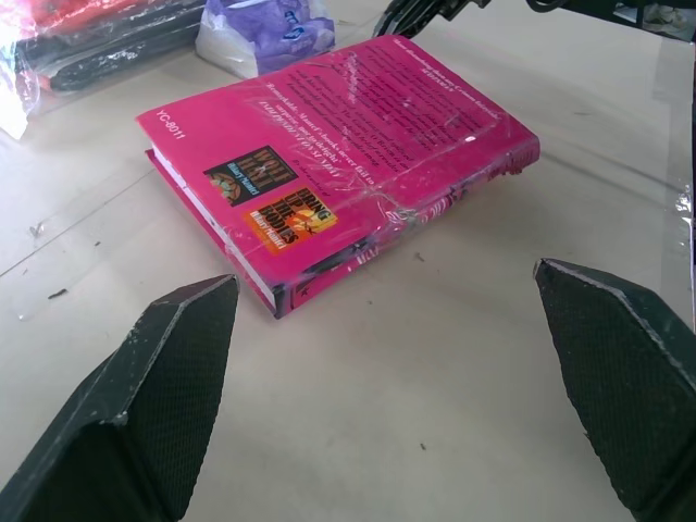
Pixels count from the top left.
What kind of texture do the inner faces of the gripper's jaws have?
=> A fine, bumpy grid texture
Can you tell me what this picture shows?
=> A bright pink book lies on a pale, slightly dirty surface between two dark gripper jaws, with plastic-wrapped items behind it.
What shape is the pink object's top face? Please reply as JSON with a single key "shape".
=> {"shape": "rectangle"}
What's the camera depth reading for the book at x=348, y=163?
=> 24.0 cm
How far off is the book at x=348, y=163 from point x=66, y=307?
=> 16.1 cm
